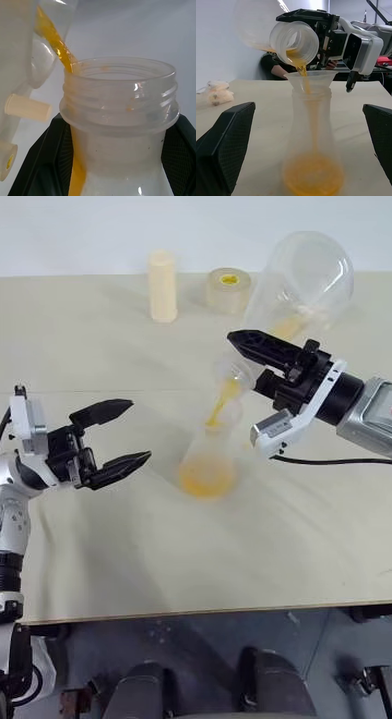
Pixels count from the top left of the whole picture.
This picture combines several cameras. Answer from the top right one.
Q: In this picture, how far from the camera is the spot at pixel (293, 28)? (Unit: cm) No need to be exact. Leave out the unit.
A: 18
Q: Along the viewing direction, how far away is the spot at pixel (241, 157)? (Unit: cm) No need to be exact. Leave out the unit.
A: 8
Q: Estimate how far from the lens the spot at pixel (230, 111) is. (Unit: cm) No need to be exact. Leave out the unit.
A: 8
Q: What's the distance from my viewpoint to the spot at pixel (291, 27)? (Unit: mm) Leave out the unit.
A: 176
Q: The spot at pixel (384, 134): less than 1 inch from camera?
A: no
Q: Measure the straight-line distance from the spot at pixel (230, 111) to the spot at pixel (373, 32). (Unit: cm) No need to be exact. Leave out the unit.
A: 26
